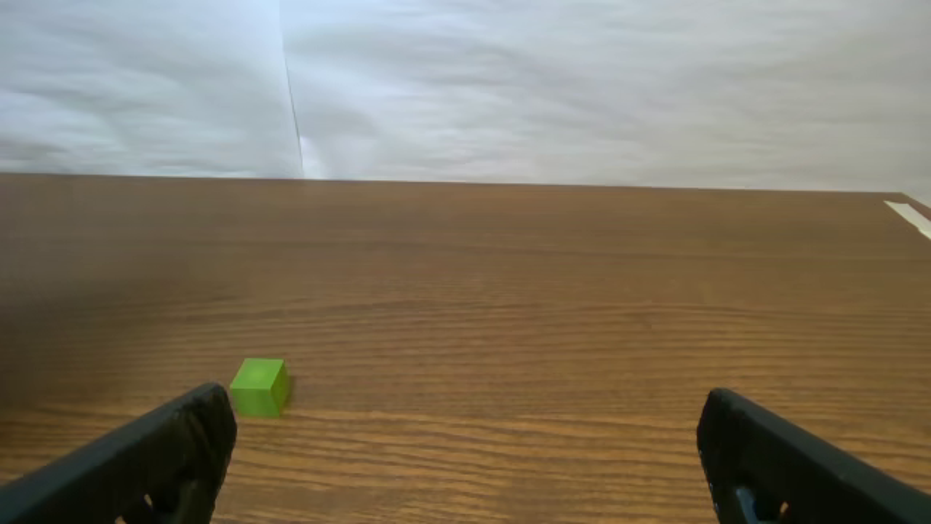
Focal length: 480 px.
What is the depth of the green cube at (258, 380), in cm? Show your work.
Physical span ≈ 3.8 cm
Opposite edges: (258, 358), (258, 417)
Span in the image = 417 - 358 = 59 px
Depth = focal length × physical span / span in the image = 480 × 3.8 / 59 = 30.9 cm
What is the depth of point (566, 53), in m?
0.55
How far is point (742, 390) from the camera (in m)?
0.34
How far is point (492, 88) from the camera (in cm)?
57.8
